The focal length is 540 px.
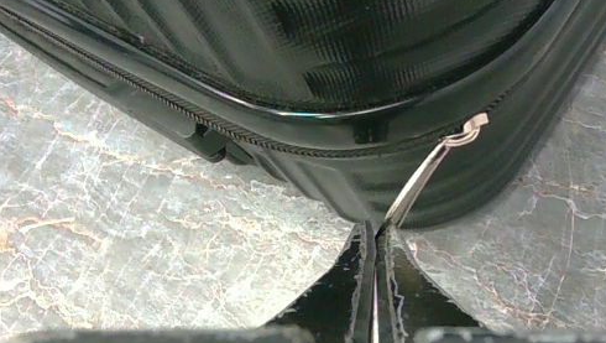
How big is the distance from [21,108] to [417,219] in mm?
288

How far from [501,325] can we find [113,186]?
0.726 feet

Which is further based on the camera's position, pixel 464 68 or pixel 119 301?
pixel 119 301

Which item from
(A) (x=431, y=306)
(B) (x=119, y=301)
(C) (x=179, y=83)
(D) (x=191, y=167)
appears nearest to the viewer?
(A) (x=431, y=306)

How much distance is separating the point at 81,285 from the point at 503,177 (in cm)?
21.8

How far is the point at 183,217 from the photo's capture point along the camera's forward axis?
0.291 meters

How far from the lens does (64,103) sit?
1.197 ft

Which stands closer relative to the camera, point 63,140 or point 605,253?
point 605,253

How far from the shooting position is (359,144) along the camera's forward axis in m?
0.124

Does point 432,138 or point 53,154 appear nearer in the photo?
point 432,138

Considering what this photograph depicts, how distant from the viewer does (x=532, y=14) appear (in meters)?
0.120

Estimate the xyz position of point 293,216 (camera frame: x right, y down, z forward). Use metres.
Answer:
(-0.004, 0.022, 0.270)

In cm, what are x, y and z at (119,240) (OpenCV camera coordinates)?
(-9.5, 3.7, 29.8)

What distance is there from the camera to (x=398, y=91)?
113 mm

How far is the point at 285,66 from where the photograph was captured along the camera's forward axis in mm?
109

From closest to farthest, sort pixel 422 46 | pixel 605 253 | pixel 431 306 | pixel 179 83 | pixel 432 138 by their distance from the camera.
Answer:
pixel 431 306 < pixel 422 46 < pixel 432 138 < pixel 179 83 < pixel 605 253

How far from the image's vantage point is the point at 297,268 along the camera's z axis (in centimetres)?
25.5

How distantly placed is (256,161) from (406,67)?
0.579 ft

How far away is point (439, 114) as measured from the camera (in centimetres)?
12.0

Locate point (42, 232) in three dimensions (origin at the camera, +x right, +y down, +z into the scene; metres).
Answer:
(-0.142, 0.034, 0.318)

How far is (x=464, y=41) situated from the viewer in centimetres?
10.9

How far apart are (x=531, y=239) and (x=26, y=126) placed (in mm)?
313
